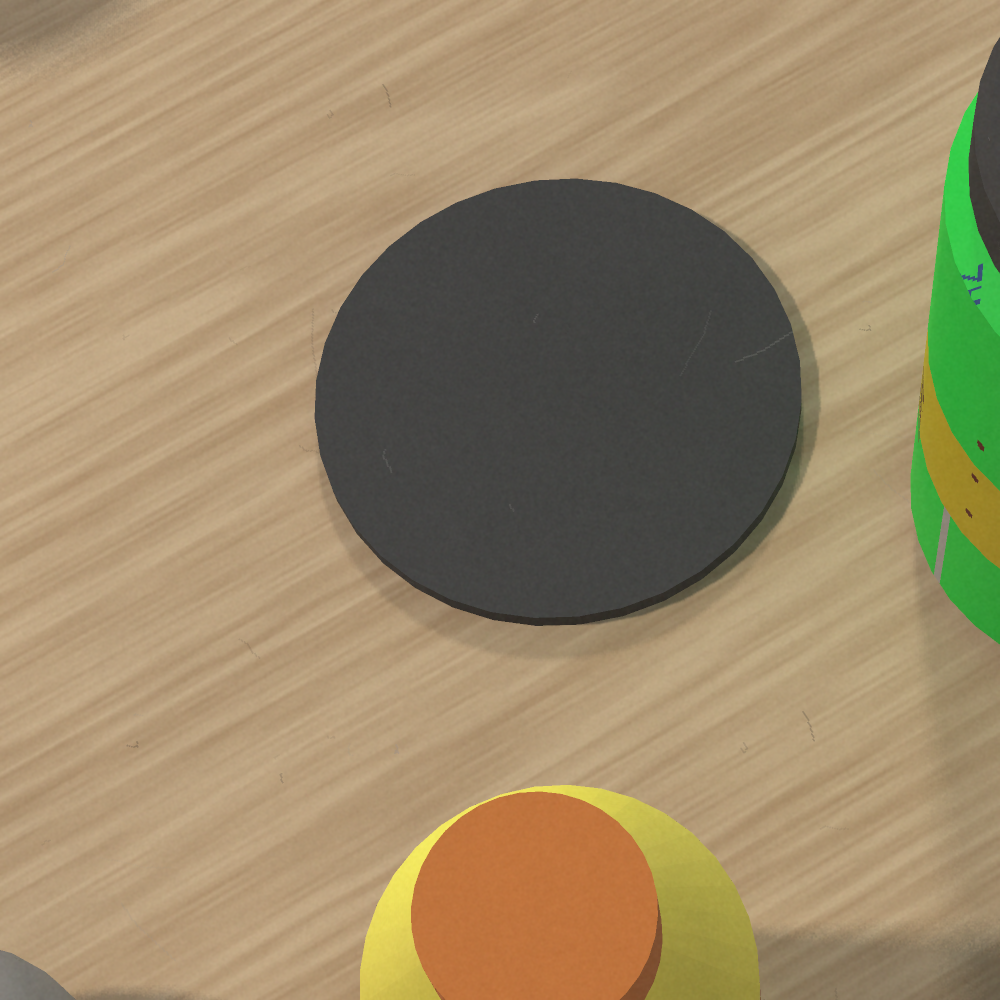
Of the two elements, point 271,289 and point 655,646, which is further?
point 271,289

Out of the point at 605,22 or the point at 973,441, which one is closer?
the point at 973,441

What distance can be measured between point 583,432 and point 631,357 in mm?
17

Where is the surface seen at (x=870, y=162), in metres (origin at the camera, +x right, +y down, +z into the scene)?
(0.070, -0.064, 0.471)

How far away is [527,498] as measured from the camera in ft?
1.462

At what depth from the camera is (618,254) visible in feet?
1.522

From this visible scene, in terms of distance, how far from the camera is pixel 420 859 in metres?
0.335

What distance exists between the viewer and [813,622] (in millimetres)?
435

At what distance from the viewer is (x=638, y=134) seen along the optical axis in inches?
18.84

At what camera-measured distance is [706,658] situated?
43.4cm

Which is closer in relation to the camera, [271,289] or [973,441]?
[973,441]

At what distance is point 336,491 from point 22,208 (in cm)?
9.2

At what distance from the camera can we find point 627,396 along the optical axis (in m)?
0.452

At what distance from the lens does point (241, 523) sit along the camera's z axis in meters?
0.454

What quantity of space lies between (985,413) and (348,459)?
13.6 cm

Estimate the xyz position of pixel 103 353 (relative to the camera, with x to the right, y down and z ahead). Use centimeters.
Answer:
(-7.5, -2.8, 47.1)

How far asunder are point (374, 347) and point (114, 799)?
0.096m
